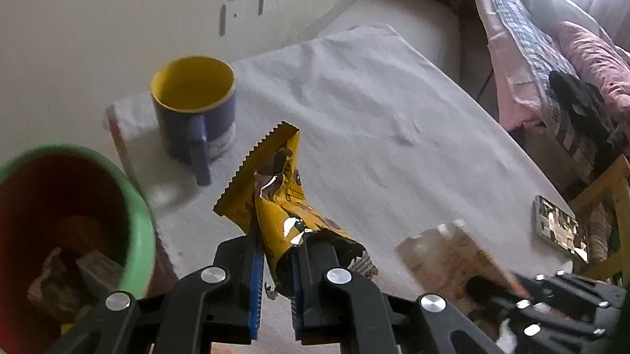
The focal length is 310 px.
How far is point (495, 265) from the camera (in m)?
0.15
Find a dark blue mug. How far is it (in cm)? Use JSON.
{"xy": [193, 93], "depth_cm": 32.2}
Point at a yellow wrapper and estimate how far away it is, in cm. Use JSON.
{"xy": [265, 187], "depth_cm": 10.9}
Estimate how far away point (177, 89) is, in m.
0.31
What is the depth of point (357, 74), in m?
0.46
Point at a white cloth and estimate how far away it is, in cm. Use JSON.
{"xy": [400, 154], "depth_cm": 36.3}
